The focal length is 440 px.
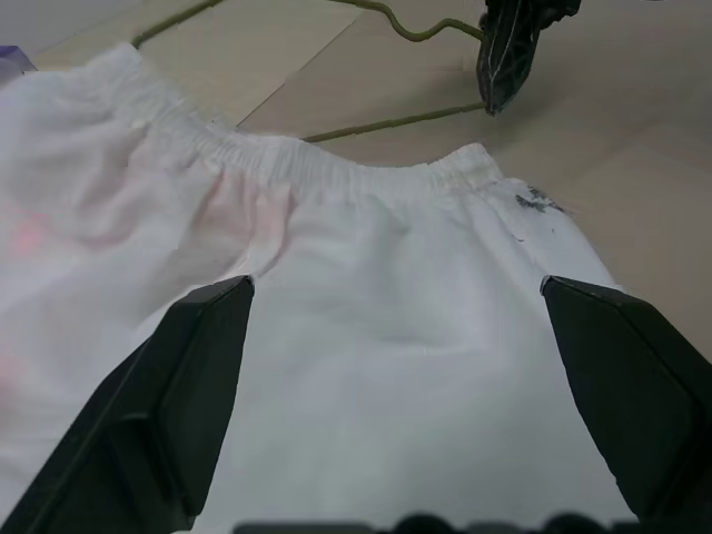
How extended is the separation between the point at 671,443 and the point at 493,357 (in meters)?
0.123

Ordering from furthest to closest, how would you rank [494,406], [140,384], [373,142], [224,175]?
1. [373,142]
2. [224,175]
3. [494,406]
4. [140,384]

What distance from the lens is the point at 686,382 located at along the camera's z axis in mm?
62

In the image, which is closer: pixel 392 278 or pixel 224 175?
pixel 392 278

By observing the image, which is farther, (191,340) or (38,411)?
(38,411)

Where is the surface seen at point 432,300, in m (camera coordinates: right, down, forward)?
(0.037, 0.015, 0.207)

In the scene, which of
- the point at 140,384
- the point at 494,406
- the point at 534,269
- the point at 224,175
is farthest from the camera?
the point at 224,175

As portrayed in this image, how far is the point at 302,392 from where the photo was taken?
7.02 inches

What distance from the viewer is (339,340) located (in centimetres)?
19.4

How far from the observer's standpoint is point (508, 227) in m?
0.230

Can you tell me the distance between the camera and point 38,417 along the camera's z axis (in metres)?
0.180

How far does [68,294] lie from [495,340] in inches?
8.51

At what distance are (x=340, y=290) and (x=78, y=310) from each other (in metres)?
0.134

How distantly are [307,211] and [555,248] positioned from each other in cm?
13.5

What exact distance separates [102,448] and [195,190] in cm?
22.4

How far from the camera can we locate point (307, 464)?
16.0 cm

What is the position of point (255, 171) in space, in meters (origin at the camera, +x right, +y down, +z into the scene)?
(-0.061, -0.061, 0.270)

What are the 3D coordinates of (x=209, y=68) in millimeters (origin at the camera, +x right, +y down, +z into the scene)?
(-159, -223, 477)

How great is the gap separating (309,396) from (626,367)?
0.418ft

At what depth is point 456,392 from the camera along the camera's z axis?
0.176m

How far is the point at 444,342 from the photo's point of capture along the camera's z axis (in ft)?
0.630

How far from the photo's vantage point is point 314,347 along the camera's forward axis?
0.631 feet

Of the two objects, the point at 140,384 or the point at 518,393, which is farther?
the point at 518,393
